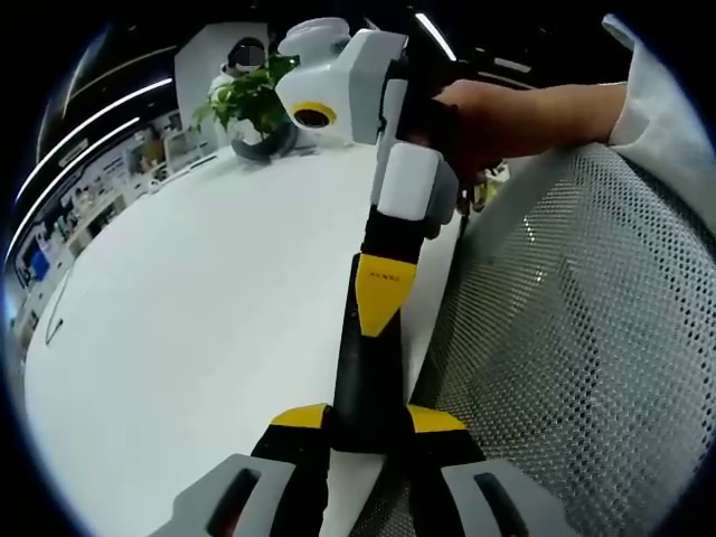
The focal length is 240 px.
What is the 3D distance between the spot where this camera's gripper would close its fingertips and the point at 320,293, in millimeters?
86

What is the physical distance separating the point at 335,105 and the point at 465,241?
168 millimetres

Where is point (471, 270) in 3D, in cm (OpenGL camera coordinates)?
(8.5, 1.2, -18.4)

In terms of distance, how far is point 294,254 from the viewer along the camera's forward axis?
22.7 centimetres

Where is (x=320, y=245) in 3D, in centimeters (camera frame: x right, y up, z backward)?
(-4.9, 3.9, -23.5)

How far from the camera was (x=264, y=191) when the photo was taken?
350 mm

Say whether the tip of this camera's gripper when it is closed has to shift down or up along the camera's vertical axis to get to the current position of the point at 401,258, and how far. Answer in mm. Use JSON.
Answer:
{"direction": "up", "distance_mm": 61}

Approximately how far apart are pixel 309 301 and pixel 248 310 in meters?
0.053

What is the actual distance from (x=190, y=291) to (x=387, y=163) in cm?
22.9

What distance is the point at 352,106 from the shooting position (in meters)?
0.098

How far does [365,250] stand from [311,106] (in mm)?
89

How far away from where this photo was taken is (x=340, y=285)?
19.5 centimetres

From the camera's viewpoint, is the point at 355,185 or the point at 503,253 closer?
the point at 503,253

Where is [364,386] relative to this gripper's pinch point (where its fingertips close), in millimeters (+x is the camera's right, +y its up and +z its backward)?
(0, 0, 15)

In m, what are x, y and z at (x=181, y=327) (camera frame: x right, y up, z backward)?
(-0.171, -0.039, -0.164)

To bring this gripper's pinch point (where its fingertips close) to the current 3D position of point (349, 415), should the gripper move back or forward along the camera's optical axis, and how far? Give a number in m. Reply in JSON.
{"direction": "back", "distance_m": 0.026}

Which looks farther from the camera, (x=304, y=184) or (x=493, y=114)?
(x=304, y=184)

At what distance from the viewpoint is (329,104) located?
3.87 inches

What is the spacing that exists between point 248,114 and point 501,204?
2.065 feet

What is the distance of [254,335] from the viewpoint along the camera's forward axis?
16.2 cm

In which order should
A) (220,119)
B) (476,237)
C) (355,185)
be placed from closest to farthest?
(476,237)
(355,185)
(220,119)

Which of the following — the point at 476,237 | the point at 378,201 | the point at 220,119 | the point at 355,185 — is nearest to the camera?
the point at 378,201

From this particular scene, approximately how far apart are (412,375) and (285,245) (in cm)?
18.1

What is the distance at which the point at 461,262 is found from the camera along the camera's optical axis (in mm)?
203

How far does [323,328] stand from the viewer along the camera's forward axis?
6.55 inches

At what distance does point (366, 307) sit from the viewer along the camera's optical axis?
11.4 centimetres

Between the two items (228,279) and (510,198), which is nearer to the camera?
(510,198)
